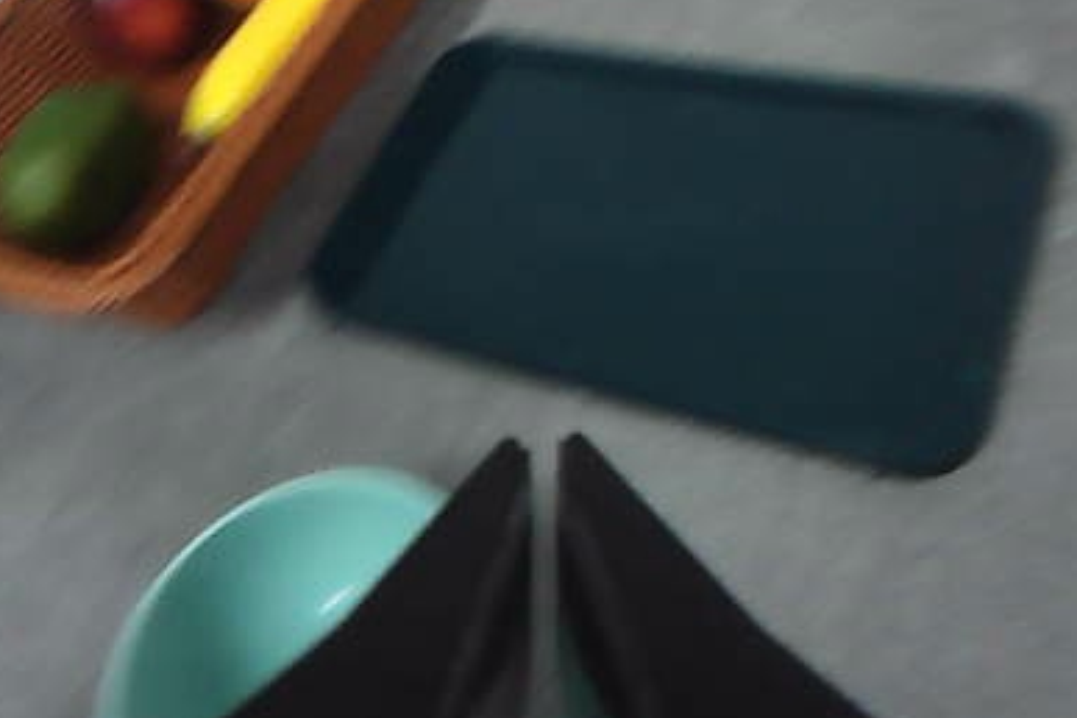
[request] Which side of the photo is the avocado not on, left or right?
[reply] right
[request] With x growing to the right, is centre_x minus the avocado's x less than zero?
[reply] no
